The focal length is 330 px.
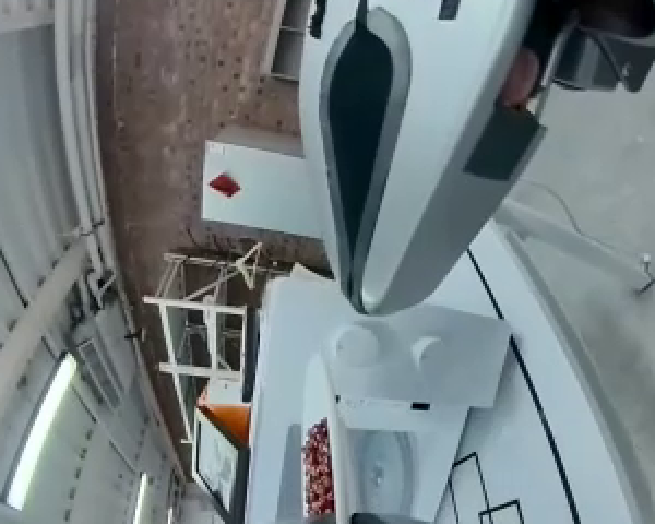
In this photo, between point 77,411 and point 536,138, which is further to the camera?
point 77,411

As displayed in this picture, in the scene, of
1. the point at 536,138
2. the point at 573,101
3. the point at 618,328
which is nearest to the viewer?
the point at 536,138

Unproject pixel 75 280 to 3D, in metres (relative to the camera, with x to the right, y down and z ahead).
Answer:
(-2.094, 0.044, 2.457)

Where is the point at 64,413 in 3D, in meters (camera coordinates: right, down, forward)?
(-2.379, 1.184, 2.312)

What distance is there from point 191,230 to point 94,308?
118.1cm

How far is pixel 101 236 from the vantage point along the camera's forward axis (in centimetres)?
256.5

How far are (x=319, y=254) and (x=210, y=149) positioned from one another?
1.331m

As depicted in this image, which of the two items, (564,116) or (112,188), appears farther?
(112,188)

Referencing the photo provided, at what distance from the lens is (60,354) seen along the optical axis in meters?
2.334

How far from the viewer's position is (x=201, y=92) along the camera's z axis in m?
2.245

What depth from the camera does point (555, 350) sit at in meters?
0.229

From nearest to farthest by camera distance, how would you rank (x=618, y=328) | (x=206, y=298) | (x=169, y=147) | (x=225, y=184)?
(x=618, y=328), (x=225, y=184), (x=169, y=147), (x=206, y=298)

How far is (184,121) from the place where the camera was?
234.6 centimetres

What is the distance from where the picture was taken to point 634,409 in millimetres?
773

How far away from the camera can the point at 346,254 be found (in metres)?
0.116

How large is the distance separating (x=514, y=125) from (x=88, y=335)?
3604mm

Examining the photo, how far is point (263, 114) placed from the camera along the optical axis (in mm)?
2387

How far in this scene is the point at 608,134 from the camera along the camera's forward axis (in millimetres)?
1103

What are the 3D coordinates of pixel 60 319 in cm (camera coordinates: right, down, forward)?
(-225.5, 35.4, 238.1)

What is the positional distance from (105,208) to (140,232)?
39.8cm

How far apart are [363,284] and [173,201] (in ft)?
9.634

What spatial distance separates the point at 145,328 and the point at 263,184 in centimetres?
237.3

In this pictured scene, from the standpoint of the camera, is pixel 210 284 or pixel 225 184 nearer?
pixel 225 184
